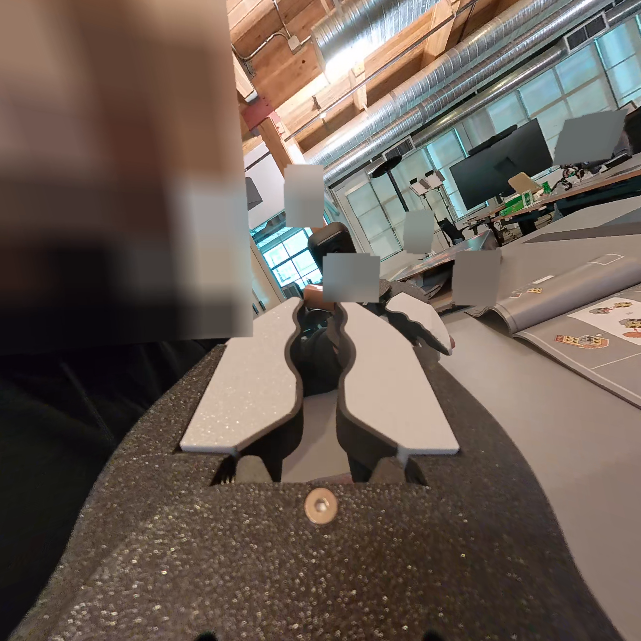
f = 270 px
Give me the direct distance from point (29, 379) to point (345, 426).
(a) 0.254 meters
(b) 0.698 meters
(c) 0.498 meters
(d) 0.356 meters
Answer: a
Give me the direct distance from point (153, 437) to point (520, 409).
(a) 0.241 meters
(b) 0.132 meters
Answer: a
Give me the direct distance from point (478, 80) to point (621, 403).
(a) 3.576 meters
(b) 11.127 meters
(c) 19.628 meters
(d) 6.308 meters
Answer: d
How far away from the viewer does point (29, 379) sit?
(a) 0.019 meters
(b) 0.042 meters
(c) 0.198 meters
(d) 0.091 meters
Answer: c
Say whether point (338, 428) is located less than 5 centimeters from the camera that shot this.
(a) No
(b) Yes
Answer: a
